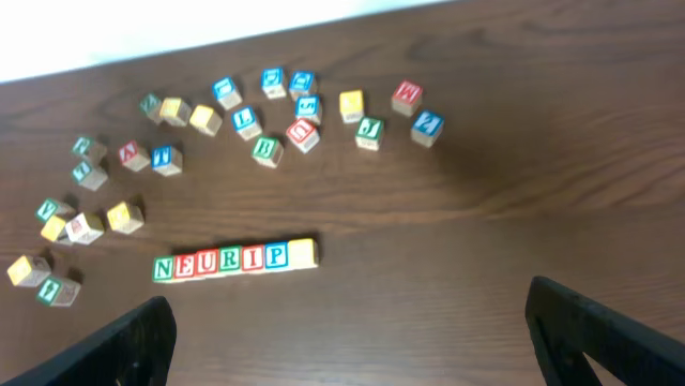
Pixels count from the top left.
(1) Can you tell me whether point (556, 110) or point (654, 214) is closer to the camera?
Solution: The closer one is point (654, 214).
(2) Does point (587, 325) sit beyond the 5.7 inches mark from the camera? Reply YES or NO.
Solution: NO
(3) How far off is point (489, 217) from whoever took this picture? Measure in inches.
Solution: It's roughly 16.4 inches from the lens.
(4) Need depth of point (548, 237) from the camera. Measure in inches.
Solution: Its depth is about 15.7 inches.
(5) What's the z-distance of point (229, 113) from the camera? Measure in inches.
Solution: Point (229, 113) sits about 21.2 inches away.
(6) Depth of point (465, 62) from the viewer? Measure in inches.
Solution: That's 19.5 inches.
